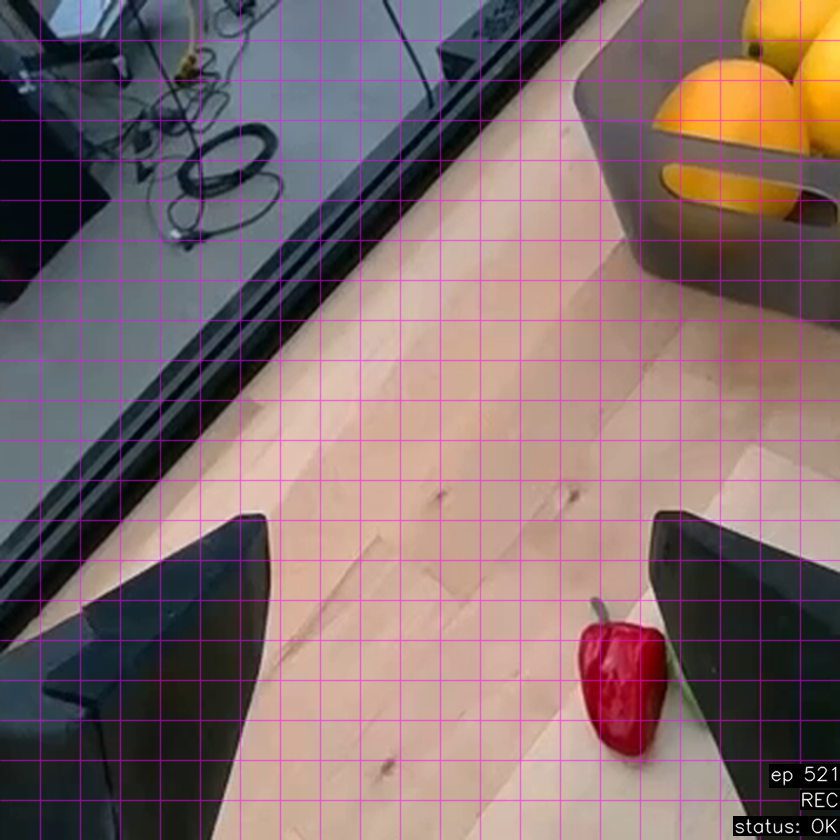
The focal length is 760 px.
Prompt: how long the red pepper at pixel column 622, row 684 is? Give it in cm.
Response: About 3.6 centimetres.

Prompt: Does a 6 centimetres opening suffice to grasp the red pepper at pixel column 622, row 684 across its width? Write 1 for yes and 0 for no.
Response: 1

